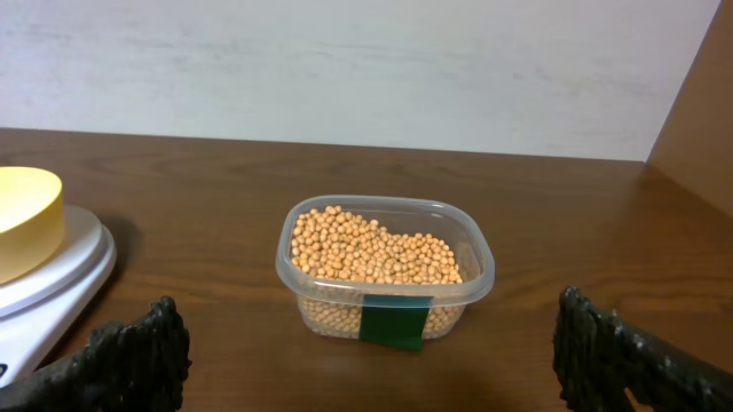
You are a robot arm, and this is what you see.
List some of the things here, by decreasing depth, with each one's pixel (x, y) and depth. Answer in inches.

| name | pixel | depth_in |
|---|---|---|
| yellow bowl | [31, 200] | 12.2 |
| white kitchen scale | [37, 307] | 10.5 |
| clear plastic container | [330, 308] | 10.2 |

